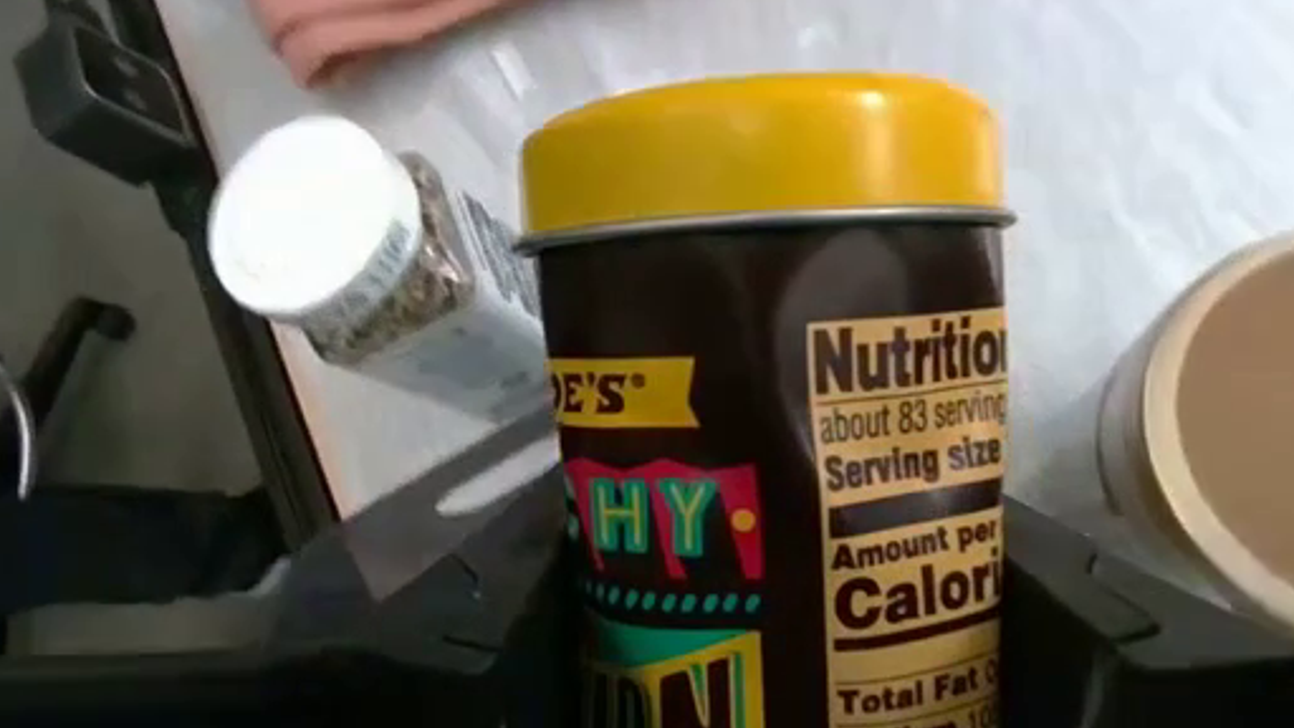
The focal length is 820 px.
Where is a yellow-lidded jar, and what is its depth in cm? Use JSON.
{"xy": [759, 395], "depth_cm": 6.3}
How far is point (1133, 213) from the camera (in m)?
0.23
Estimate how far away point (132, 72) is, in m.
0.31
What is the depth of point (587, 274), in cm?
6.9
